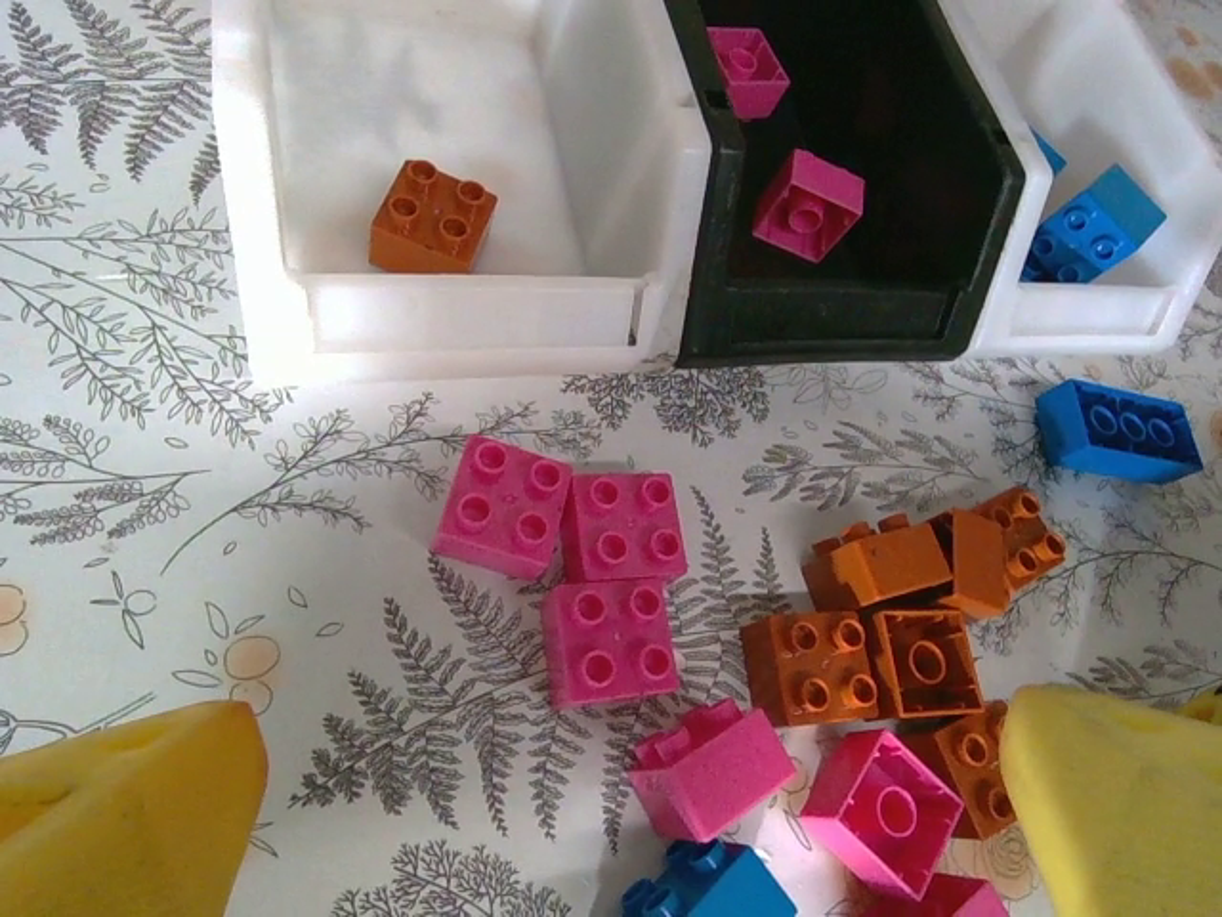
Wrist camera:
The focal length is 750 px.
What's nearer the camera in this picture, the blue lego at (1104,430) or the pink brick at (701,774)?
The pink brick.
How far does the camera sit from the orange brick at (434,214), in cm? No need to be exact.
~23 cm.
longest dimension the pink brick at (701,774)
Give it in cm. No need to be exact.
~4 cm.
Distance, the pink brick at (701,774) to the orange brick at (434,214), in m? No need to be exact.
~0.18 m.
